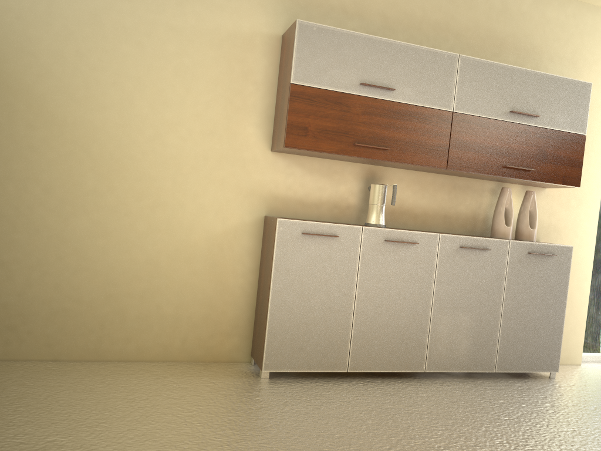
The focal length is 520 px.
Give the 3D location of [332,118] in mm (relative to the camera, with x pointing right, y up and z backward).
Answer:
(202, 674, -3295)

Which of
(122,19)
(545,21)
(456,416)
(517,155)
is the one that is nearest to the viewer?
(456,416)

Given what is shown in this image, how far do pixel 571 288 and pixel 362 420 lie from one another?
2573mm

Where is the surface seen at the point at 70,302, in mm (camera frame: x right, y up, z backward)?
(-1422, -478, -3221)

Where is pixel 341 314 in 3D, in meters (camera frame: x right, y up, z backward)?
(0.27, -0.58, -3.39)

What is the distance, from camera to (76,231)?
321 cm

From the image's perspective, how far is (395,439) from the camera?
258 centimetres

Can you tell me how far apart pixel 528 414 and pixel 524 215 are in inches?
59.2

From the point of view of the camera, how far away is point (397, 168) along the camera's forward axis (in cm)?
383

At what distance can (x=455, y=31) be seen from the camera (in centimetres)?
390

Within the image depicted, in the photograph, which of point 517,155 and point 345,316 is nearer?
point 345,316

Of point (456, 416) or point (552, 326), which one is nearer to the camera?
point (456, 416)

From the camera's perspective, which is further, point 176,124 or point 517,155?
point 517,155

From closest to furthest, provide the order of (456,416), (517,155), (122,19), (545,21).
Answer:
(456,416) → (122,19) → (517,155) → (545,21)

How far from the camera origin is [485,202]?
4.07 metres

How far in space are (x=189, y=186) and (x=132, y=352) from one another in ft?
3.69

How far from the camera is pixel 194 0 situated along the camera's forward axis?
3.33 metres

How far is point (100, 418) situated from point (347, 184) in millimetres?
2161

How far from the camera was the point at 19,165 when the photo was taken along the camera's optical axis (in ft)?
10.1

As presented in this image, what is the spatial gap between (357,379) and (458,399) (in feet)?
2.13

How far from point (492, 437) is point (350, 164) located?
1.95m

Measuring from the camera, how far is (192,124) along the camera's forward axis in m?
3.37

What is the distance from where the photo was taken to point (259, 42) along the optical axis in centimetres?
347
